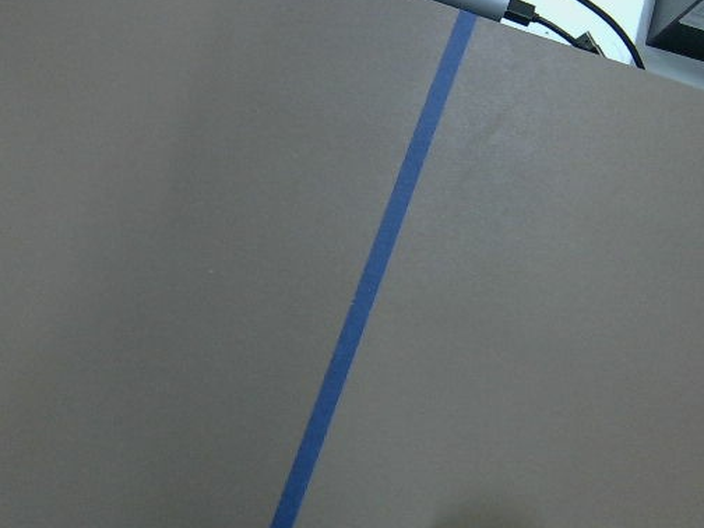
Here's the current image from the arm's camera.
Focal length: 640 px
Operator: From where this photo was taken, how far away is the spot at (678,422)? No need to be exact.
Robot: about 32 cm
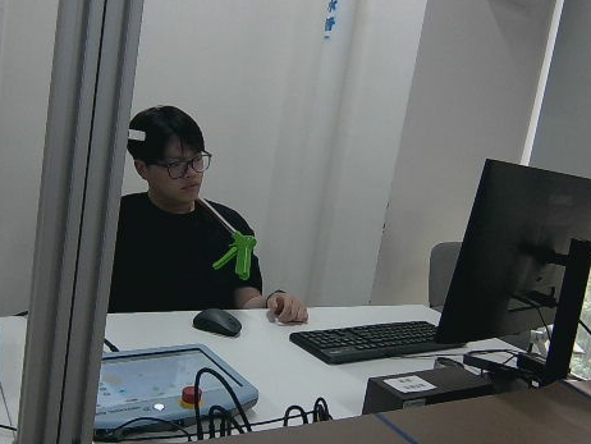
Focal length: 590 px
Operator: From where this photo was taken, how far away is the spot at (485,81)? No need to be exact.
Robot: about 259 cm
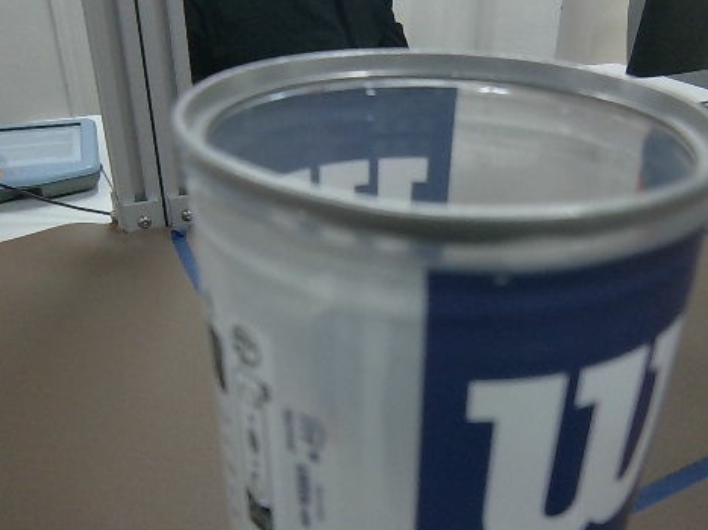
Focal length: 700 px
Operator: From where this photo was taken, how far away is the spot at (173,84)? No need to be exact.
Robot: about 51 cm
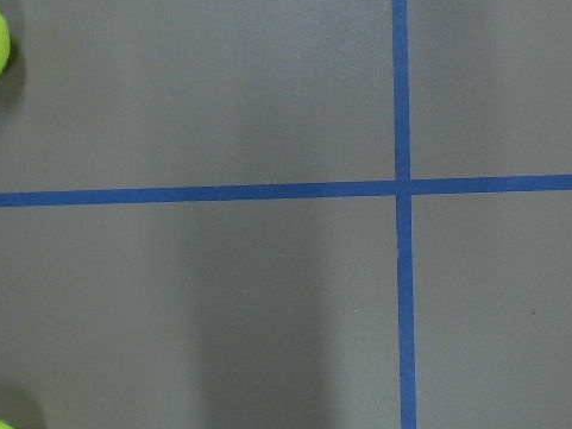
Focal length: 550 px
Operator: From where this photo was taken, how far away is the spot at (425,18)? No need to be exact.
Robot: about 36 cm
